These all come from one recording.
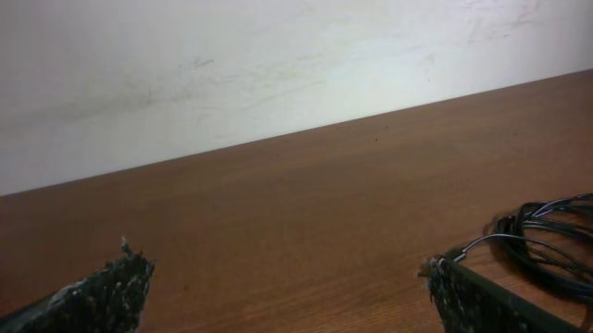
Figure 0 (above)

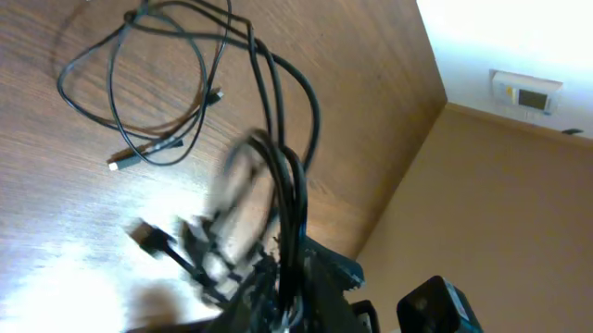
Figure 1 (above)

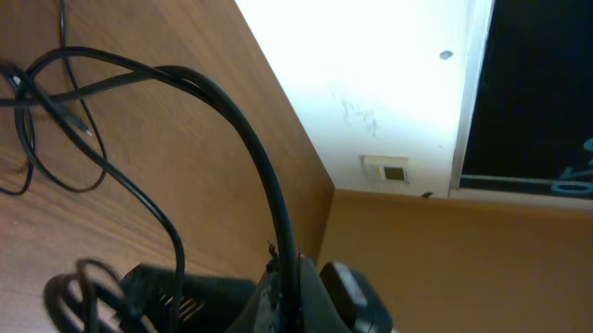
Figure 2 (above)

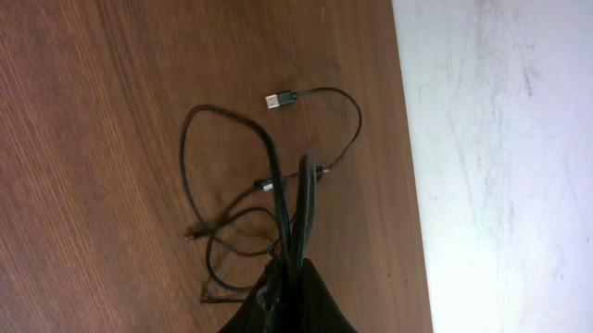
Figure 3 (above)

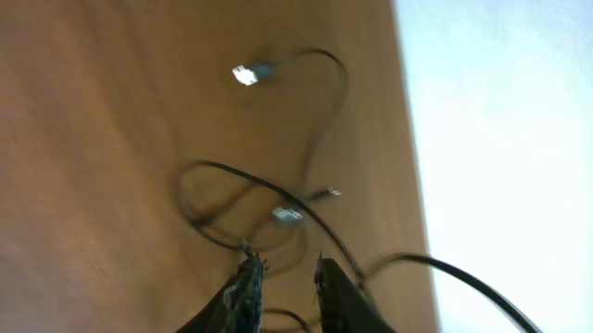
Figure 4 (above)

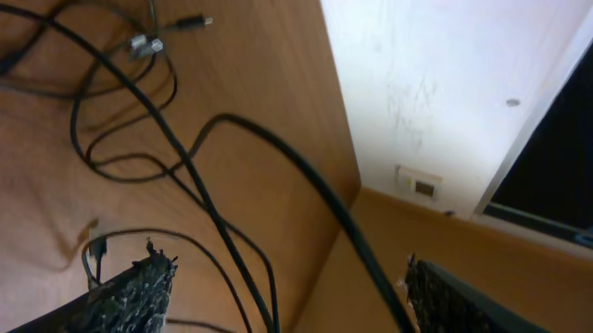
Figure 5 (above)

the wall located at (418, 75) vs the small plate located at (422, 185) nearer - The wall.
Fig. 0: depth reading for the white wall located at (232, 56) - 54.8 cm.
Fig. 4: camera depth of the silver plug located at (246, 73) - 31.2 cm.
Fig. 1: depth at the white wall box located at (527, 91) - 66.5 cm.
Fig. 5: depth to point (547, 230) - 88.5 cm.
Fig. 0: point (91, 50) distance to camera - 50.1 cm.
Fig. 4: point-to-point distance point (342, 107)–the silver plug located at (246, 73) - 15.1 cm.
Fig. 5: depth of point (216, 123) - 38.7 cm.
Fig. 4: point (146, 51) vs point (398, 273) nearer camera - Point (146, 51).
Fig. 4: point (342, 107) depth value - 41.1 cm.
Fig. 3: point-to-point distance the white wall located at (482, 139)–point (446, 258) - 23.4 cm.
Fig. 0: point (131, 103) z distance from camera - 55.1 cm.
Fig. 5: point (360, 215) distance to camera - 110.4 cm.
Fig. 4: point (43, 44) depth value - 20.8 cm.
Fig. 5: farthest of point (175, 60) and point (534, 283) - Point (534, 283).
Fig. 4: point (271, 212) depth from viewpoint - 34.9 cm.
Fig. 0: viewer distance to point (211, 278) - 32.1 cm.
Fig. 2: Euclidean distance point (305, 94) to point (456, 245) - 64.1 cm.
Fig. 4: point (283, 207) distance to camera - 36.0 cm.
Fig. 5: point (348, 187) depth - 98.7 cm.
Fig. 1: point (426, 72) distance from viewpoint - 74.5 cm.
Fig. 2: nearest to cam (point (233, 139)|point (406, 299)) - Point (233, 139).
